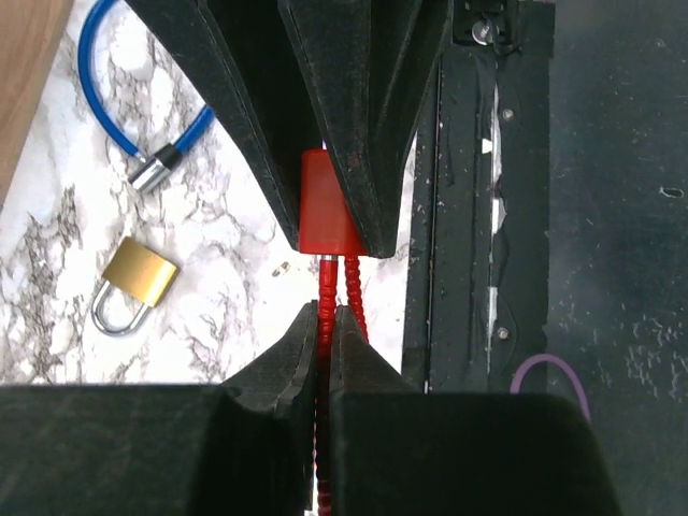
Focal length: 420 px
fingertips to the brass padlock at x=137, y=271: 14.2 inches.
